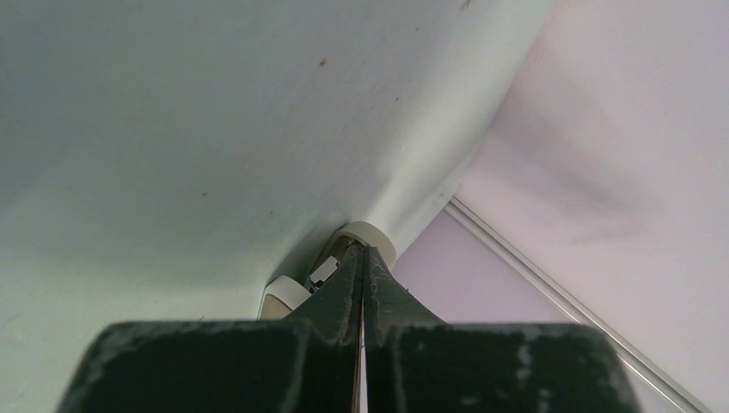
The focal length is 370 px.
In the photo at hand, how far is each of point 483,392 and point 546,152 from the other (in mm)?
323

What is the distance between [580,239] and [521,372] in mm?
443

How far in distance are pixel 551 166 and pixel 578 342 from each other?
332 millimetres

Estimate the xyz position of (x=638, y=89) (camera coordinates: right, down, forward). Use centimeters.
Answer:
(14.3, -6.3, 19.3)

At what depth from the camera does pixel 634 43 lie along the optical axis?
0.174 m

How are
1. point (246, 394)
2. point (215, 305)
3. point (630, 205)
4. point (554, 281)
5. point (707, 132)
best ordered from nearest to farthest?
1. point (246, 394)
2. point (215, 305)
3. point (707, 132)
4. point (630, 205)
5. point (554, 281)

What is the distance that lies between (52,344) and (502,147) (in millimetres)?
368

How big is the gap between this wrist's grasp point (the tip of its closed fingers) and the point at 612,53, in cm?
16.5

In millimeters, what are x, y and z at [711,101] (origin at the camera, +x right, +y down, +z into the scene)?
(159, -49, 169)

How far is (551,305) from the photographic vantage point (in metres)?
0.679

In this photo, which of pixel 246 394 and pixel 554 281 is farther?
pixel 554 281

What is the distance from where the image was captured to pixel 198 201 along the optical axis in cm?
6.6

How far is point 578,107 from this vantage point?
237mm

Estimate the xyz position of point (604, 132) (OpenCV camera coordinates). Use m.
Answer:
(0.155, -0.049, 0.238)

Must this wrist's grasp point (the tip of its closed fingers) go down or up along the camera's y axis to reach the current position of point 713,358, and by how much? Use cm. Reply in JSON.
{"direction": "down", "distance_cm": 15.1}

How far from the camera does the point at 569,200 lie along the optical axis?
1.156ft

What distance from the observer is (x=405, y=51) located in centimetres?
9.2

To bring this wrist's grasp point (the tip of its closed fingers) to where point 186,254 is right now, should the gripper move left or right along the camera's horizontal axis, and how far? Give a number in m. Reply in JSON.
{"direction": "left", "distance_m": 0.035}

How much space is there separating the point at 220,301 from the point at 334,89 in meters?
0.068

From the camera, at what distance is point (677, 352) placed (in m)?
0.484

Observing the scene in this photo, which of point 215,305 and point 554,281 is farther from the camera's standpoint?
point 554,281

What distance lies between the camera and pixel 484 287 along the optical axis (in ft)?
2.302

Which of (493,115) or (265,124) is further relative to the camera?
(493,115)

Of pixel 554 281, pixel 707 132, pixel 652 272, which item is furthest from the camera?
pixel 554 281

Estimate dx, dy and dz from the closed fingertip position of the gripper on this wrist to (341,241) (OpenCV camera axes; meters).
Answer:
(-0.009, -0.004, 0.002)

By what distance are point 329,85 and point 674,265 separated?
14.29 inches

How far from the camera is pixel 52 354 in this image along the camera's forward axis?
0.064m
